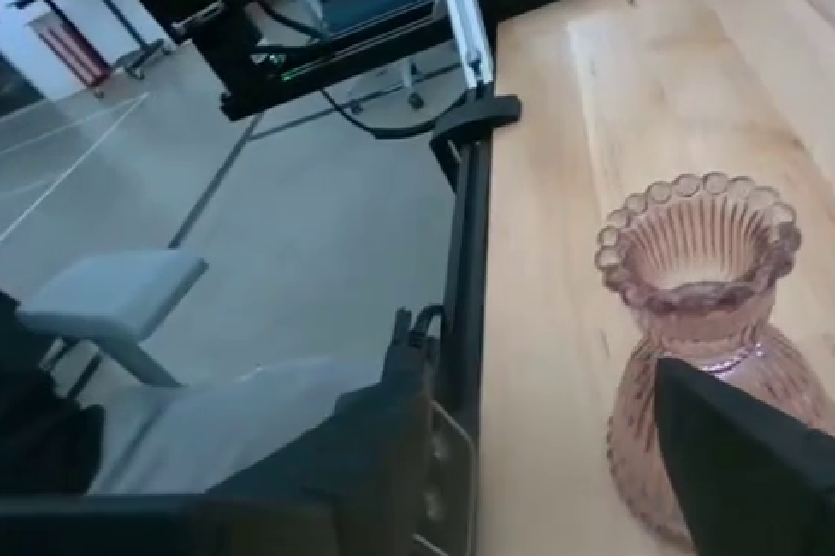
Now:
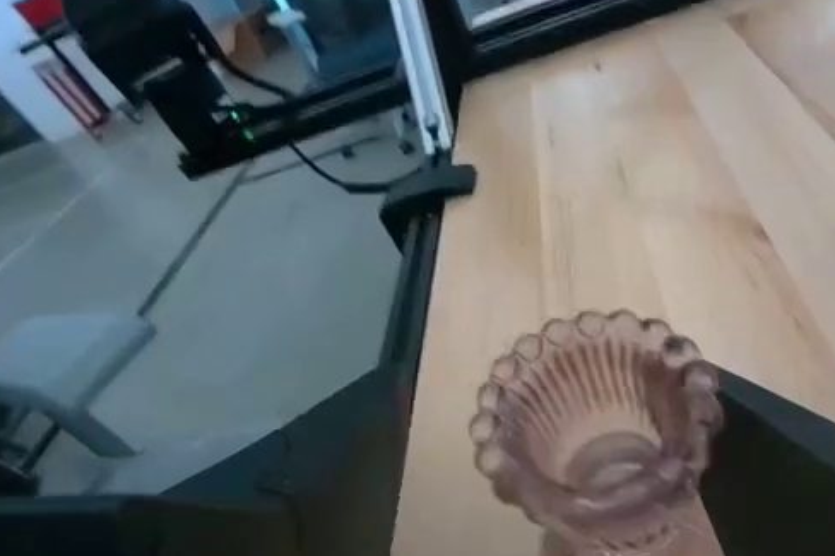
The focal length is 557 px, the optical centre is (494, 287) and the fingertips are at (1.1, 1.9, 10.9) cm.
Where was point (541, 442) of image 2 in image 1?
[648, 271]
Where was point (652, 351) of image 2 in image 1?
[739, 204]
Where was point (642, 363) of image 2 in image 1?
[728, 216]
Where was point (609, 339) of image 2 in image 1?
[702, 198]
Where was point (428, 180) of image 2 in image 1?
[474, 110]
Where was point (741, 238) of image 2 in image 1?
[779, 149]
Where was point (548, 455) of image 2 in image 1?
[653, 277]
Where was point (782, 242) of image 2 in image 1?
[818, 149]
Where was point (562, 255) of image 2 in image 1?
[612, 172]
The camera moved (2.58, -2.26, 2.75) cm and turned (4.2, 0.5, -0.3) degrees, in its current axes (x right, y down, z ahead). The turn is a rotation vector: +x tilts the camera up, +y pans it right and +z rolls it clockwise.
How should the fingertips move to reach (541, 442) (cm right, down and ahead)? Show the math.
In image 1: (648, 271)
Lens distortion: small
Corrected for the turn = (648, 271) rotated by (-4.2, -0.5, 0.3) degrees = (643, 313)
Parallax in y = 313 - 442 = -129 px
Pixels from centre = 313 - 287 = 26 px
Depth = (focal length * move down - pixels from centre * move ahead) / parallax = (557 * (-2.26) - 26 * 2.75) / (-129) = (-1258.82 - 71.5) / (-129) = -1330.32 / (-129) = 10.3 cm
Right of the camera = (x - centre x) * depth / focal length = (541 - 494) * 10.3 / 557 = 0.9 cm
Down from the camera = (y - centre y) * depth / focal length = (442 - 287) * 10.3 / 557 = 2.9 cm
From the fingertips = (right, down, depth) - fingertips = (0.9, 2.9, 10.3) - (1.1, 1.9, 10.9) = (-0.2, 1.0, -0.6) cm
Would the fingertips close on that exact spot? yes
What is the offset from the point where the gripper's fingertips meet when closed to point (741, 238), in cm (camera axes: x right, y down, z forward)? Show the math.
In image 1: (779, 149)
Lens distortion: small
Corrected for the turn = (779, 149) rotated by (-4.2, -0.5, 0.3) degrees = (769, 194)
Parallax in y = 194 - 238 = -44 px
Pixels from centre = 194 - 287 = -93 px
Depth = (focal length * move down - pixels from centre * move ahead) / parallax = (557 * (-2.26) - (-93) * 2.75) / (-44) = (-1258.82 - (-255.75)) / (-44) = -1003.07 / (-44) = 22.8 cm
Right of the camera = (x - centre x) * depth / focal length = (741 - 494) * 22.8 / 557 = 10.1 cm
Down from the camera = (y - centre y) * depth / focal length = (238 - 287) * 22.8 / 557 = -2.0 cm
From the fingertips = (right, down, depth) - fingertips = (10.1, -2.0, 22.8) - (1.1, 1.9, 10.9) = (9.0, -3.9, 11.9) cm
Would the fingertips close on that exact spot? no
